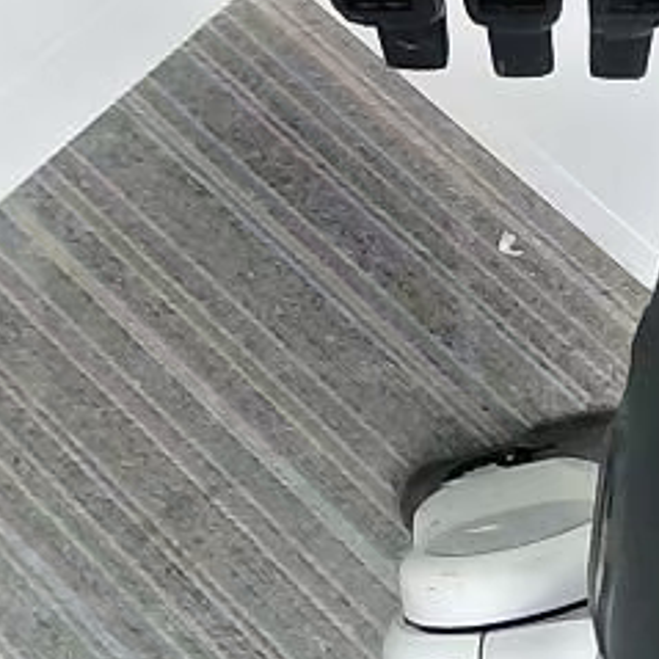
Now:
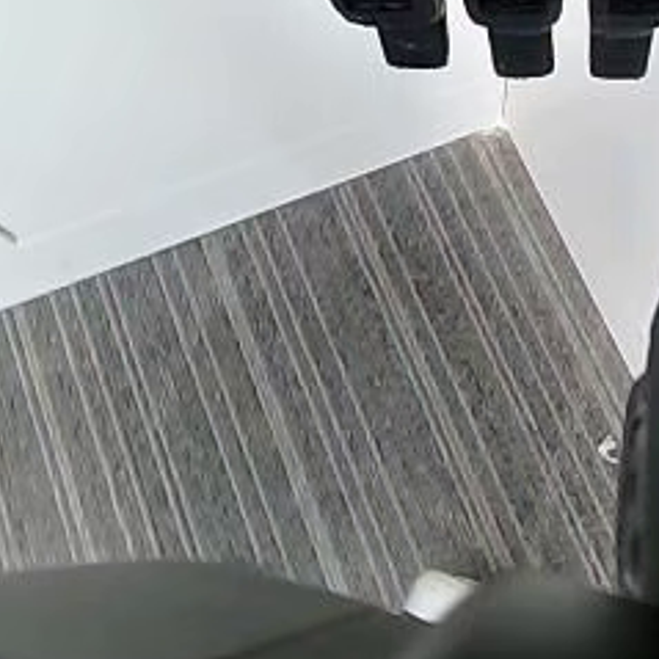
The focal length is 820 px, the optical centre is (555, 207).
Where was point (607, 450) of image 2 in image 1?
[509, 246]
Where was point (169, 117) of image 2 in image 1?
out of view
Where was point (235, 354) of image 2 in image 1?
[90, 306]
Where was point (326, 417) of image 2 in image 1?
[212, 329]
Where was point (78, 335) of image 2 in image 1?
out of view
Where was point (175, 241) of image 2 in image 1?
out of view
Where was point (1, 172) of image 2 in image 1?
out of view
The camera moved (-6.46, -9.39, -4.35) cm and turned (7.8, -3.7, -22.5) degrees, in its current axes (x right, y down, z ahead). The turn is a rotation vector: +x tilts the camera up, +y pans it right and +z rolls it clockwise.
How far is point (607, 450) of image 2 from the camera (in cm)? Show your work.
Same point in image 1: (509, 246)
Lens distortion: small
With the camera's turn undone = (509, 246) rotated by (-7.8, 3.7, 22.5) degrees = (527, 346)
Shift in y = 346 - 450 = -104 px
Pixels from centre = 346 - 207 = 139 px
Depth = (focal length × move down - pixels from centre × move ahead) / shift = (820 × (-9.39) - 139 × (-4.35)) / (-104) = (-7699.8 - (-604.65)) / (-104) = -7095.15 / (-104) = 68.2 cm
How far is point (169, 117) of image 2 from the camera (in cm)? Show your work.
Same point in image 1: out of view, so can't triangulate
Estimated depth ≈ 50.2 cm
